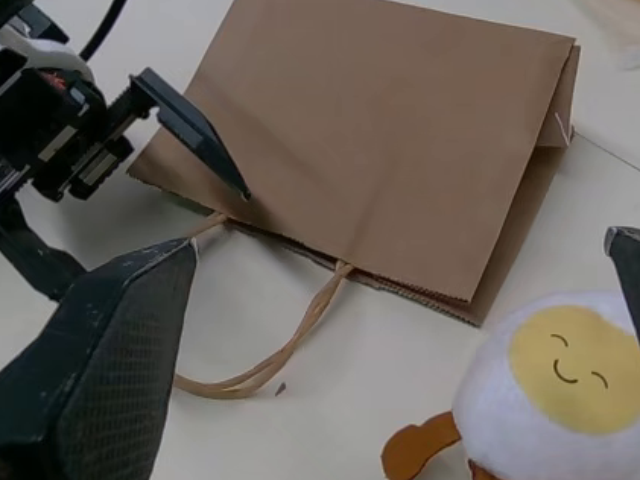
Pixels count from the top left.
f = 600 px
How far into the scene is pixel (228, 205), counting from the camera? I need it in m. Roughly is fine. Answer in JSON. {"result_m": 0.32}
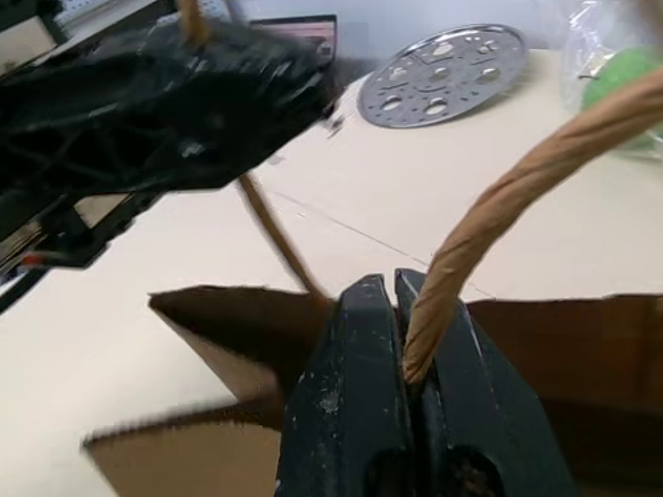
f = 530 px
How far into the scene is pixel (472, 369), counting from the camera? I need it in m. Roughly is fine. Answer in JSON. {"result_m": 0.07}
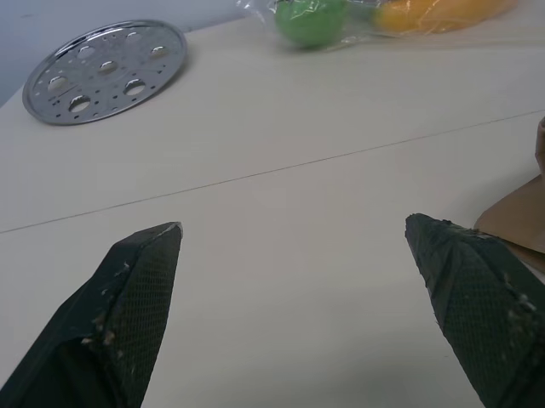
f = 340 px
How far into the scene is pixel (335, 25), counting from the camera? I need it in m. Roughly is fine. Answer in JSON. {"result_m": 0.38}
